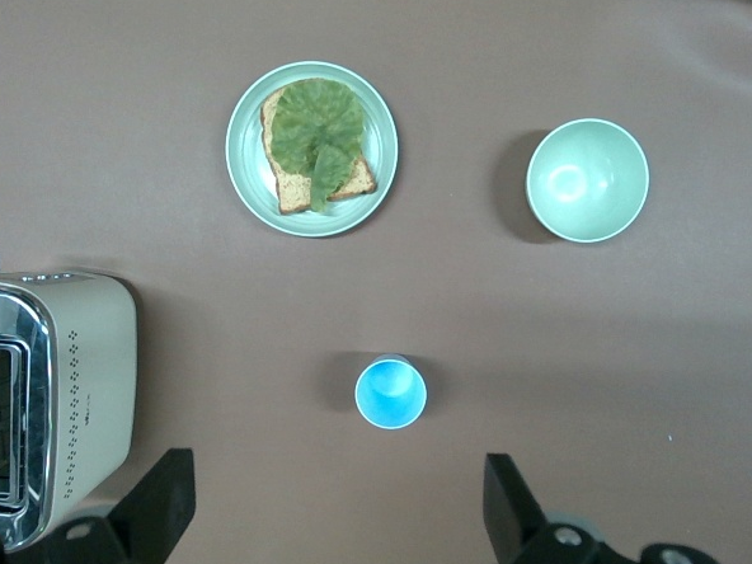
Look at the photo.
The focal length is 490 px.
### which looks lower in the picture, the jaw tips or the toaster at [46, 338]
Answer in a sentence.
The jaw tips are lower in the picture.

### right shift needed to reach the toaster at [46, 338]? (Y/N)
N

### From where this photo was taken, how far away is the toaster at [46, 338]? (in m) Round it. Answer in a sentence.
It's 0.43 m away.

